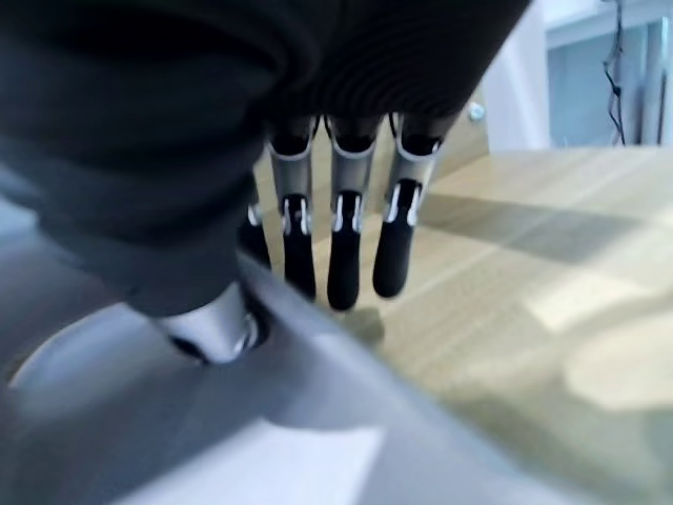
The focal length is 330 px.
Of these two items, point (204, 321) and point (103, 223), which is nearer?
point (103, 223)

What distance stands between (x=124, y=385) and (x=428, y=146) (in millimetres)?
134

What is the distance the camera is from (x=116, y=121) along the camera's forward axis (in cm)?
4.7

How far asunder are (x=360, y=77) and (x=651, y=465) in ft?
0.373

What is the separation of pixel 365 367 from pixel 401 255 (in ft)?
0.174

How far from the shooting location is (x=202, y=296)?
87mm

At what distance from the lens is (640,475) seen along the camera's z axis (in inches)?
3.11

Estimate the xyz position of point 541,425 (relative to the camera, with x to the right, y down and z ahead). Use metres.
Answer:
(0.066, 0.047, 0.099)

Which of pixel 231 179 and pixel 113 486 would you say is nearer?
pixel 231 179

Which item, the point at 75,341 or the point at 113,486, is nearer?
the point at 113,486

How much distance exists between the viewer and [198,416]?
0.334 ft

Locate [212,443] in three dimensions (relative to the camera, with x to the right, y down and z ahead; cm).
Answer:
(-3.0, 4.9, 9.3)

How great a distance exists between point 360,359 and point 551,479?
5.8cm

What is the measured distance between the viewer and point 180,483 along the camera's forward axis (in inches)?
3.38

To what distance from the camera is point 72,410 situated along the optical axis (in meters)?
0.116

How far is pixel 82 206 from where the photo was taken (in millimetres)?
55

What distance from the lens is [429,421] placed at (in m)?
0.084

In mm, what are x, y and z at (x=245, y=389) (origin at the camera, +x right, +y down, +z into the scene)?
(-24, 39, 106)

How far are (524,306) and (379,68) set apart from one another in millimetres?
111

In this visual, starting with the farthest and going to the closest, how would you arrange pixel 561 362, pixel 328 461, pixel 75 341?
pixel 75 341, pixel 561 362, pixel 328 461

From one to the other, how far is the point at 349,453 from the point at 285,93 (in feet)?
0.274

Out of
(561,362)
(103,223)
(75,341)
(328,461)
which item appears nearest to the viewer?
(103,223)

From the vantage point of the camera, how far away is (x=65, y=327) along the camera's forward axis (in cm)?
15.5
